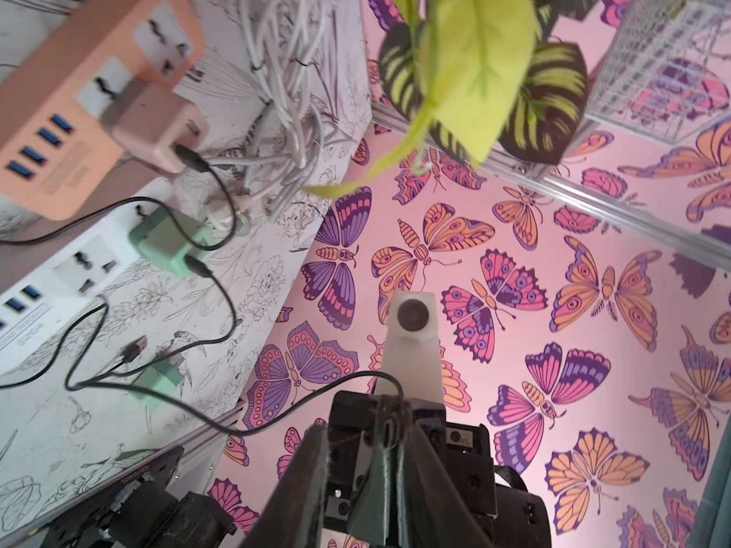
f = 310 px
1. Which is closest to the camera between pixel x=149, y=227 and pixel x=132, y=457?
pixel x=149, y=227
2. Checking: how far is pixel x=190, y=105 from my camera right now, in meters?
~0.19 m
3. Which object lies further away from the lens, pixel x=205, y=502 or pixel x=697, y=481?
pixel x=697, y=481
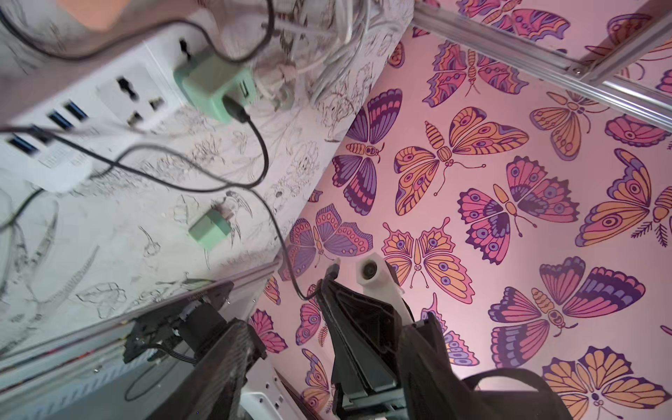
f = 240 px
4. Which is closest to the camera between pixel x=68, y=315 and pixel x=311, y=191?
pixel x=68, y=315
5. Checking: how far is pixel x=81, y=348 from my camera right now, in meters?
~0.28 m
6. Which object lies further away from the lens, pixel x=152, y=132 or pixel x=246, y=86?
pixel x=152, y=132
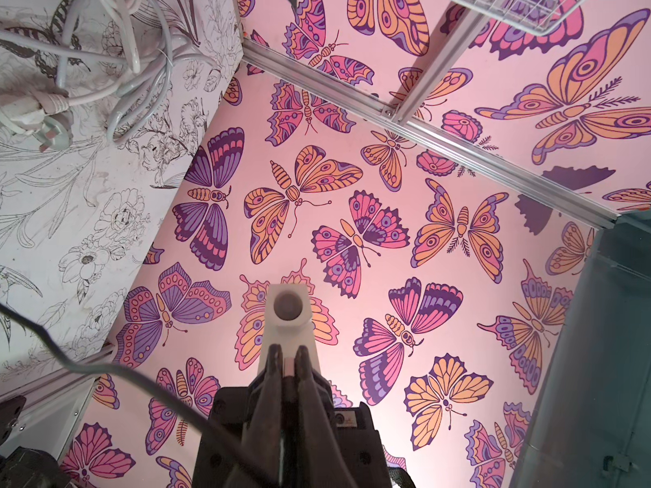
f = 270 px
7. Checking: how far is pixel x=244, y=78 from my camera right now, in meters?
~0.66 m
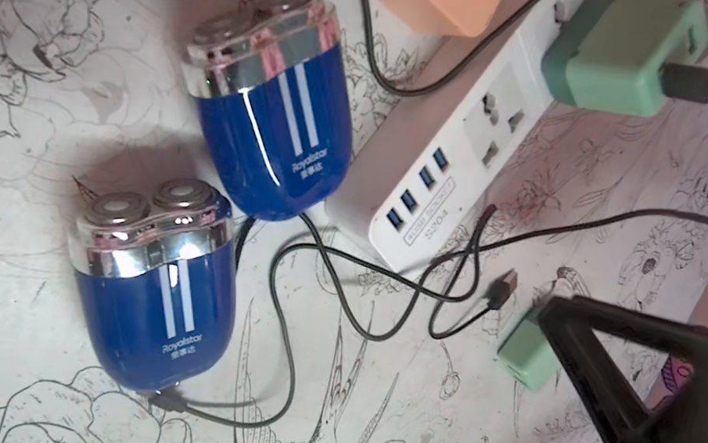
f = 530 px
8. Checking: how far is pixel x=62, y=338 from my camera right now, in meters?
~0.19 m
